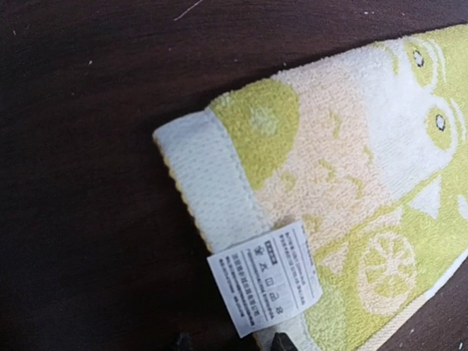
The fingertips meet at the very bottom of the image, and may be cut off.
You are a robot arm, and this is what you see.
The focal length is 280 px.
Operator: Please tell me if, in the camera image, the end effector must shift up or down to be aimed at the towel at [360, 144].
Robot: up
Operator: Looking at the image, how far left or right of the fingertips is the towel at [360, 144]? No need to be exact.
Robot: 52 mm right
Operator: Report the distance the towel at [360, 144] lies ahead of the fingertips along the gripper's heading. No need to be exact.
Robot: about 41 mm
